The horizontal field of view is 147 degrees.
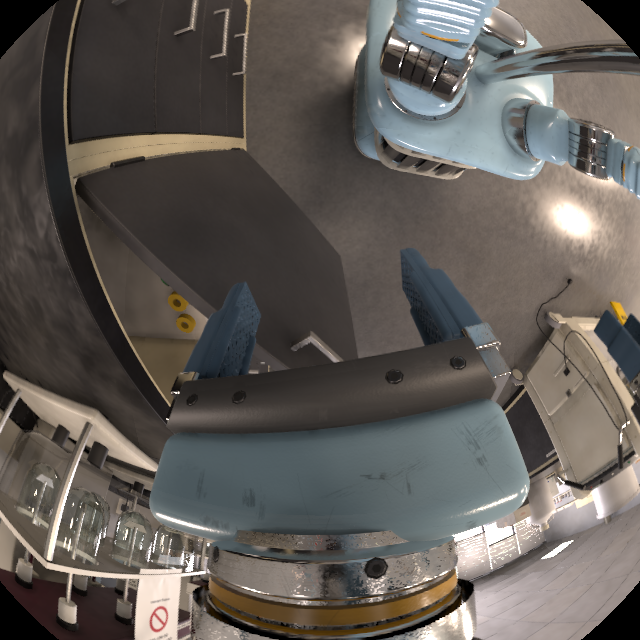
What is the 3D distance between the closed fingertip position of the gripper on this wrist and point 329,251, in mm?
702

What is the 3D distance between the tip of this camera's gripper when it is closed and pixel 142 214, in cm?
22.7

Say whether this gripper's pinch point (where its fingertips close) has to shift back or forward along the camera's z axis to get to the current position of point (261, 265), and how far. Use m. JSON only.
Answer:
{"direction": "forward", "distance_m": 0.228}

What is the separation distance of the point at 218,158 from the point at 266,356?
0.48m

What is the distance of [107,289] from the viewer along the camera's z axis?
59.8 centimetres

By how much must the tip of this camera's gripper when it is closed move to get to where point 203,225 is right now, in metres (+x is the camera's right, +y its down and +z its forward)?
(-0.163, -0.107, 0.146)

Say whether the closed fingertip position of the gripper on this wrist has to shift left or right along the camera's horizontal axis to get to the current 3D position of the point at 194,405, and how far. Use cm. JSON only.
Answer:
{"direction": "left", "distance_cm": 4.2}

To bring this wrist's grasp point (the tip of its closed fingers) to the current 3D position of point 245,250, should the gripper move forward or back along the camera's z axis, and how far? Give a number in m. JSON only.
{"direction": "forward", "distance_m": 0.209}

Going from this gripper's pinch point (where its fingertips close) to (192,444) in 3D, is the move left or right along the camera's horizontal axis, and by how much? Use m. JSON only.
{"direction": "left", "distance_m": 0.038}

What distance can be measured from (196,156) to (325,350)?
1.451 ft

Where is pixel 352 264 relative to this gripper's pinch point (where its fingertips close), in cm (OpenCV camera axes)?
(14.4, -23.0, 95.4)

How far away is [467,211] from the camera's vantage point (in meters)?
0.92

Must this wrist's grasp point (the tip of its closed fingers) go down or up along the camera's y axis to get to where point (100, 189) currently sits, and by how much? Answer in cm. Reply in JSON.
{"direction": "up", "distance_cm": 11.5}

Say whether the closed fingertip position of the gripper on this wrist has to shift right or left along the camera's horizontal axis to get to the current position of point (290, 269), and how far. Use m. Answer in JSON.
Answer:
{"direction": "left", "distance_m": 0.060}

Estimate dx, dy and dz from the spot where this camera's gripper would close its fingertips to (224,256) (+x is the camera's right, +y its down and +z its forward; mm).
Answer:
(-130, -62, 155)

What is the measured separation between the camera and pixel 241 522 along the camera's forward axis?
0.124 feet

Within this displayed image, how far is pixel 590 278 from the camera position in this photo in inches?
42.11

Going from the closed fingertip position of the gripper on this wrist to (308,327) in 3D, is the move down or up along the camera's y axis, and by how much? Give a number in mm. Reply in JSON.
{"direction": "down", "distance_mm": 35}

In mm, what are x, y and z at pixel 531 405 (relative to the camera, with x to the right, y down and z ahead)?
(1886, 762, 1561)

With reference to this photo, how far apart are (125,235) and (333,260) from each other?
26.23 inches
